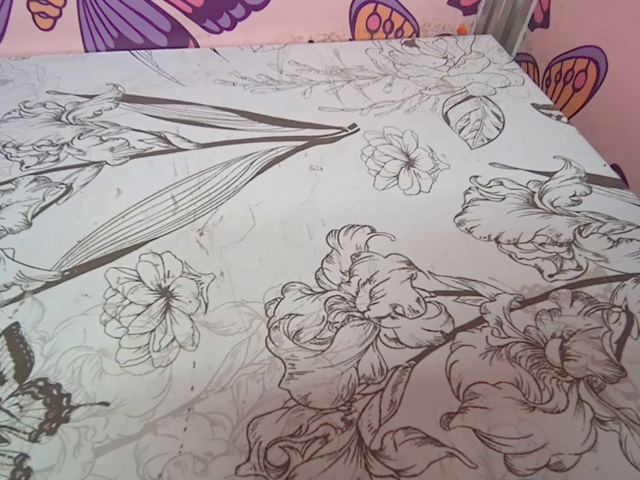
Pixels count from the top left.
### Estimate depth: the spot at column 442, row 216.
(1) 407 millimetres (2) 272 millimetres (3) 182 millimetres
(2)

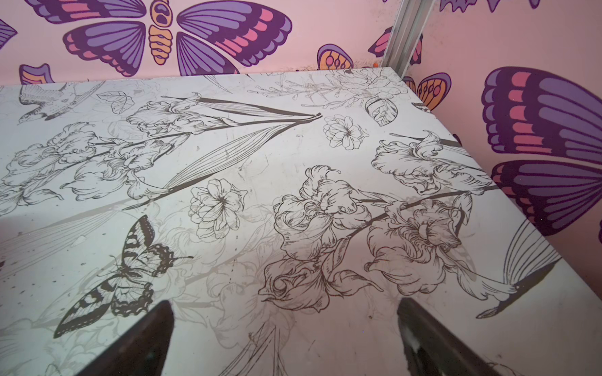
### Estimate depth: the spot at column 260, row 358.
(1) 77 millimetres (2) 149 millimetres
(2)

